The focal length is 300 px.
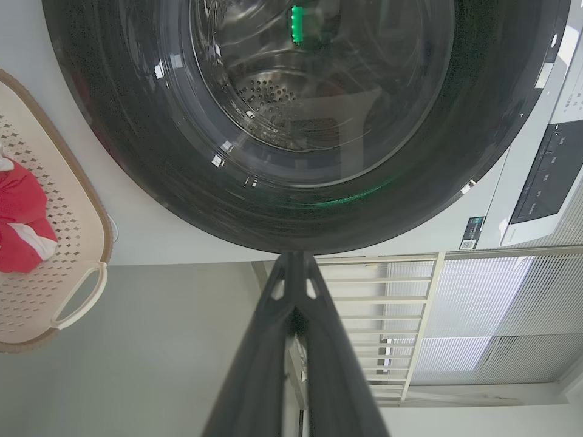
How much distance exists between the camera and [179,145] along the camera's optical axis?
0.35 meters

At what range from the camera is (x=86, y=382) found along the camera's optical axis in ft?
1.80

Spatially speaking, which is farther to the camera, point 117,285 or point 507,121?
point 117,285

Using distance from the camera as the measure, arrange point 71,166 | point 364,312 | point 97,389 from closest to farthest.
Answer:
point 71,166 < point 97,389 < point 364,312

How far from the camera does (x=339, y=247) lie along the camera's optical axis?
1.319ft

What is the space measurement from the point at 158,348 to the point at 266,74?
2.475 ft

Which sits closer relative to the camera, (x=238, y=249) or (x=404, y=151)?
(x=404, y=151)

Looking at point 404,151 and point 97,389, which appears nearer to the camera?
point 404,151

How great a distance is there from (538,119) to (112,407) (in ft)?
2.87

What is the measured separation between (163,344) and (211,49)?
76.8cm

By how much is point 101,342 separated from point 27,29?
1.804ft

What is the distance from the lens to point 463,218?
416 mm

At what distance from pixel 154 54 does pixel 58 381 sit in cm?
54.3

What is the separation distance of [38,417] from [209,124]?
52.4 centimetres

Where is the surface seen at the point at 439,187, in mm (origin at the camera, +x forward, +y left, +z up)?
(339, -172, 36)

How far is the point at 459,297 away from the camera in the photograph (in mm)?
1625

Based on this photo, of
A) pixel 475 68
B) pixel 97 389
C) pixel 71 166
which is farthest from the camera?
pixel 97 389

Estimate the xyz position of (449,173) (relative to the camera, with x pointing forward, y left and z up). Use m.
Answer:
(0.330, -0.178, 0.050)

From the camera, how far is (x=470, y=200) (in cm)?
39.6

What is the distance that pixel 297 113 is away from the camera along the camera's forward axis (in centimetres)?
36.5

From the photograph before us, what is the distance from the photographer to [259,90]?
0.36 metres

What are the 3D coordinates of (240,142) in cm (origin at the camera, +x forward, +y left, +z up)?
(39.3, 6.7, 10.1)

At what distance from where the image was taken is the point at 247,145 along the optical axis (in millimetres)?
394
